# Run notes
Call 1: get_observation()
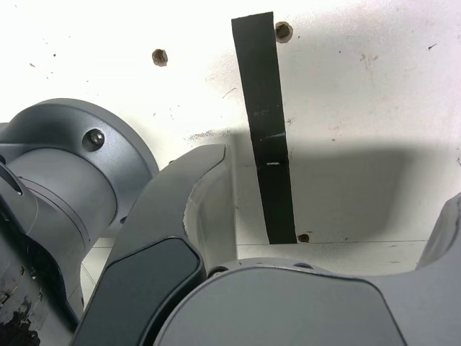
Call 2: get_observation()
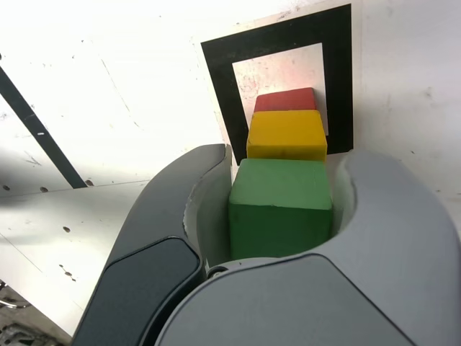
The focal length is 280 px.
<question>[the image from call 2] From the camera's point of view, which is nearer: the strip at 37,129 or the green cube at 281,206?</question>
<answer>The green cube</answer>
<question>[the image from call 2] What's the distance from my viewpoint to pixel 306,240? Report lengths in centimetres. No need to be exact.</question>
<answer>Approx. 11 cm</answer>
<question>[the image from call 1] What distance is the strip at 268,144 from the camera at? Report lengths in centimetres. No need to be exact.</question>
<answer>Approx. 17 cm</answer>
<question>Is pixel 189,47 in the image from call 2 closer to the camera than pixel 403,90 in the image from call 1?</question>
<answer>No</answer>
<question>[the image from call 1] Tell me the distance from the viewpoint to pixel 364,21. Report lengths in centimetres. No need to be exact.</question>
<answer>Approx. 13 cm</answer>
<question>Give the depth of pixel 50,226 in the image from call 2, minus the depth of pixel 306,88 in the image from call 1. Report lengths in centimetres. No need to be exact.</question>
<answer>21 cm</answer>
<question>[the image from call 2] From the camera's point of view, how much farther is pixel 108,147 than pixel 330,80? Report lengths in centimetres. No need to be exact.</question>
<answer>Approx. 7 cm</answer>
